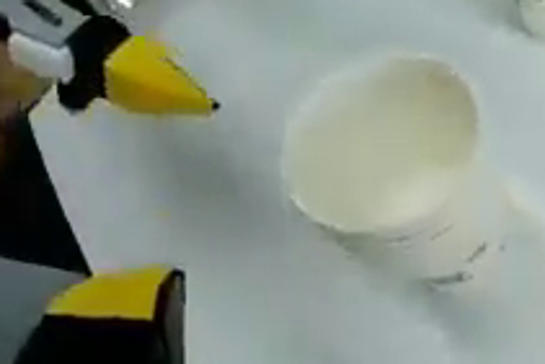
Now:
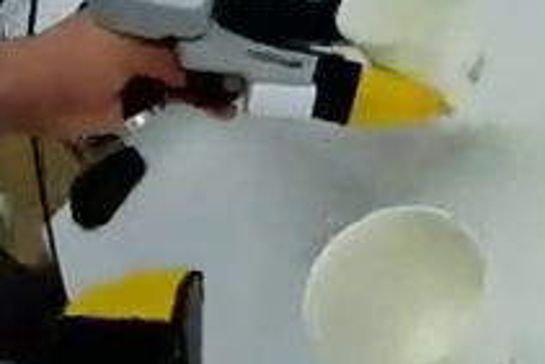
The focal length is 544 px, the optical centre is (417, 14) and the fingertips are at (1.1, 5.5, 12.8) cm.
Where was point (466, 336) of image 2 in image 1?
[456, 194]
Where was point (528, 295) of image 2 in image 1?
[524, 175]
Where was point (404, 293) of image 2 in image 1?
[390, 142]
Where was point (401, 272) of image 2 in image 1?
[389, 118]
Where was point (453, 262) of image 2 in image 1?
[445, 111]
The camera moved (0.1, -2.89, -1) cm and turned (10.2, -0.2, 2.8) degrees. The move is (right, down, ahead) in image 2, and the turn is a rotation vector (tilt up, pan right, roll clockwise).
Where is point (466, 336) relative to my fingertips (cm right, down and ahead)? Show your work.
Match in image 1: (456, 194)
Lens distortion: too large to triangulate
Depth by eye ≈ 16.8 cm
Right of the camera ≈ 1.7 cm
Down from the camera ≈ 11.5 cm
Offset = (right, down, depth) − fingertips = (1.7, 11.5, 16.8) − (1.1, 5.5, 12.8) = (0.6, 6.0, 4.0) cm
Between the fingers? no
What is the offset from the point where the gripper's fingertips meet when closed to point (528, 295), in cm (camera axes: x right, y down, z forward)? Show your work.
Match in image 1: (524, 175)
Lens distortion: too large to triangulate
Depth by eye ≈ 26.8 cm
Right of the camera ≈ 6.1 cm
Down from the camera ≈ 15.6 cm
Offset = (right, down, depth) − fingertips = (6.1, 15.6, 26.8) − (1.1, 5.5, 12.8) = (5.0, 10.1, 14.0) cm
Between the fingers? no
